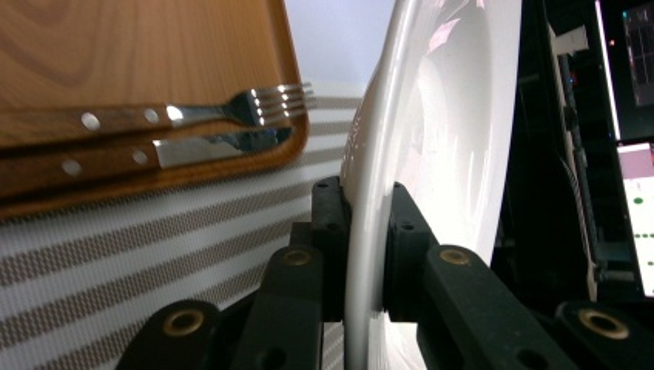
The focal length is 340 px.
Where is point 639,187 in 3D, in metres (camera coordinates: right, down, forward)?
(1.200, 0.011, 1.277)

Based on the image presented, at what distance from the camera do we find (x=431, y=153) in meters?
0.166

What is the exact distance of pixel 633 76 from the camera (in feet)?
4.142

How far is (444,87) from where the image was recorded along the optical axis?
164 millimetres

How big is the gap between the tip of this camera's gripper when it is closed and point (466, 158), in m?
0.098

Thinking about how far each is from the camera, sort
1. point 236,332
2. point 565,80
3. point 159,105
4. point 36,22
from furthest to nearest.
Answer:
point 565,80
point 159,105
point 36,22
point 236,332

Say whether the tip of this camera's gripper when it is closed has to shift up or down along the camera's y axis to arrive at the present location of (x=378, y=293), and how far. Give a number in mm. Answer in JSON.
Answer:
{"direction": "down", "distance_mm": 18}

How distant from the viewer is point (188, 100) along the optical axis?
0.624 ft

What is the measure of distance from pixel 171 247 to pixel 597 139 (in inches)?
65.03

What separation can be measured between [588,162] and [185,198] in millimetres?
1652

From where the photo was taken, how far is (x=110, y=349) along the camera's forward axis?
0.149 m

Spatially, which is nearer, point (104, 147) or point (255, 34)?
point (104, 147)

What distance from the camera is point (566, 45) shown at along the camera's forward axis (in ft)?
3.652

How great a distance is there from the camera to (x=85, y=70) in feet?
0.501

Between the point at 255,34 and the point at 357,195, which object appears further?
the point at 255,34

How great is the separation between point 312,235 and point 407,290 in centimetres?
2.6

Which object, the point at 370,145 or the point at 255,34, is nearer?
the point at 370,145

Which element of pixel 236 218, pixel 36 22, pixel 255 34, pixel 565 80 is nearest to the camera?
pixel 36 22

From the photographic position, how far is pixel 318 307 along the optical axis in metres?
0.058

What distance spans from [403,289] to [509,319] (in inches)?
1.04

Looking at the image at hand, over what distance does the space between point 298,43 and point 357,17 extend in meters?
0.112

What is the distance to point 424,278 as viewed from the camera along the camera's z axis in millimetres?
71

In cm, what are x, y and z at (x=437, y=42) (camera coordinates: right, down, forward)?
(4.9, -6.3, 14.7)

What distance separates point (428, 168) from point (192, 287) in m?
0.139

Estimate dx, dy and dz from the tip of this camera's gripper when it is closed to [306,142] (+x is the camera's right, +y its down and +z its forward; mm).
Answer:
(-24, -37, 132)

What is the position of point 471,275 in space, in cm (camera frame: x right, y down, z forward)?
(2.9, 1.8, 6.6)

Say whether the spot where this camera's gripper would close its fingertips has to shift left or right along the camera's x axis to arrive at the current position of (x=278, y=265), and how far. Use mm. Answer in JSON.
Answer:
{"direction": "left", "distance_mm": 19}
